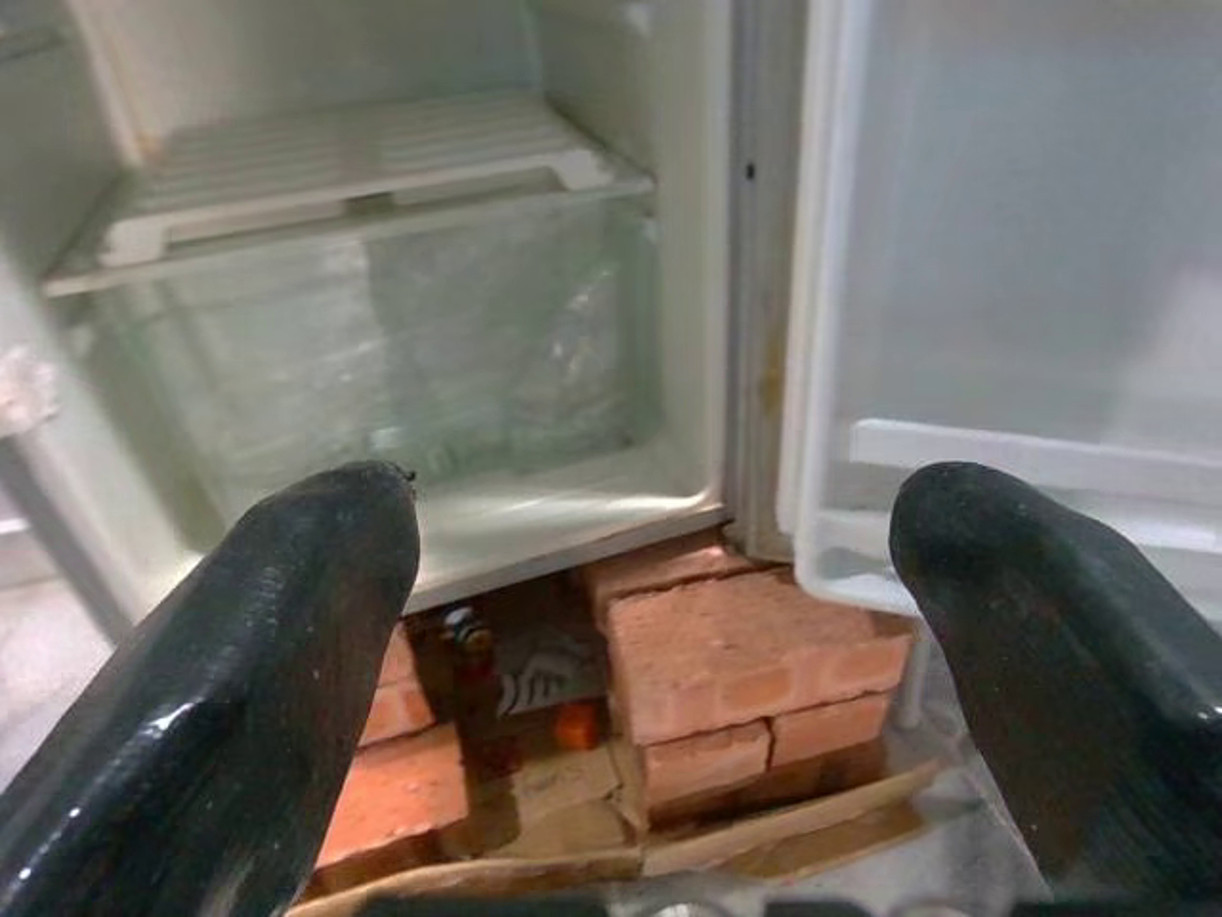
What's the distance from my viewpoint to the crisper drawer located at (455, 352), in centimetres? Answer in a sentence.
In camera coordinates, the crisper drawer located at (455, 352) has a depth of 56.6cm.

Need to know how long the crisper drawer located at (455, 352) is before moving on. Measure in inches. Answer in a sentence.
The overall length of the crisper drawer located at (455, 352) works out to 13.6in.

